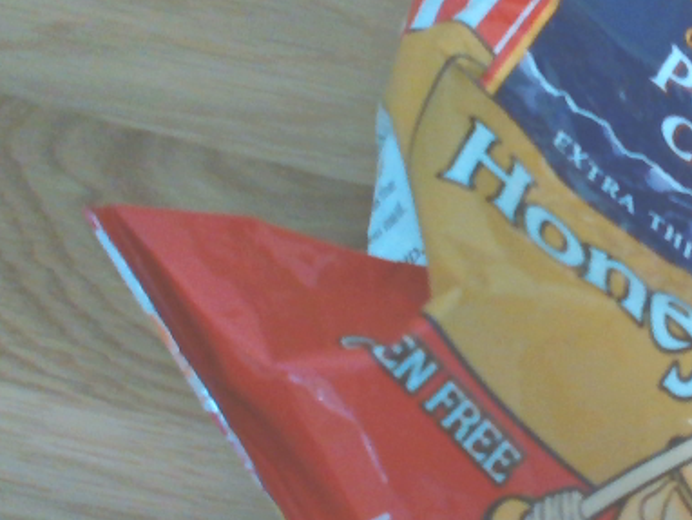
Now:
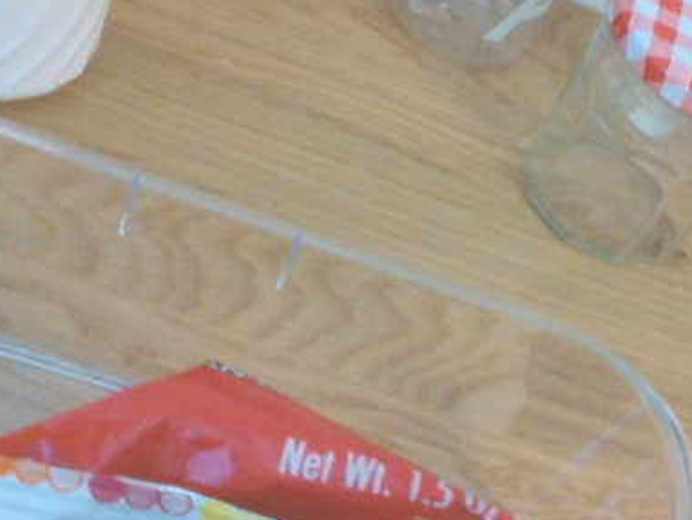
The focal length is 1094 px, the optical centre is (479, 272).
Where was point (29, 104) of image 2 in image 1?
out of view
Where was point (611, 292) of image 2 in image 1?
out of view
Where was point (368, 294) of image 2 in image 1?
out of view
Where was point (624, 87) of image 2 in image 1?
out of view
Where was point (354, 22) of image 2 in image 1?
out of view
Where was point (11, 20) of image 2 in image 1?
out of view
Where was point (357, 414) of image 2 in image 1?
out of view
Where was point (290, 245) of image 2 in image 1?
out of view
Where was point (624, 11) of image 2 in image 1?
out of view
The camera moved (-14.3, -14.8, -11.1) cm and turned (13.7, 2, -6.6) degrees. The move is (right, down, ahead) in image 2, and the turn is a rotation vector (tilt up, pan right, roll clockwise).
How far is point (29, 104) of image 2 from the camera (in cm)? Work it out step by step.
Match in image 1: out of view, so can't triangulate
Depth by eye ≈ 35.4 cm
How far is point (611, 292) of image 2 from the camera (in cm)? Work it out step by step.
Match in image 1: out of view, so can't triangulate
Depth by eye ≈ 40.9 cm
